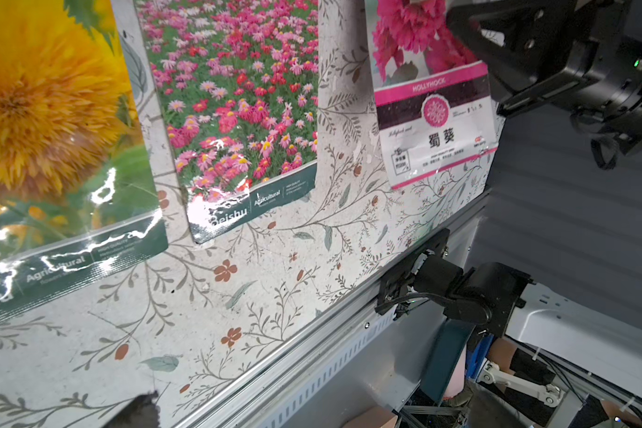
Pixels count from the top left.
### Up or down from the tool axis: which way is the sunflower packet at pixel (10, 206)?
up

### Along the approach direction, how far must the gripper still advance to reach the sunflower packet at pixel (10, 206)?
about 2.3in

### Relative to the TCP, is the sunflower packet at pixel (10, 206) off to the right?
no

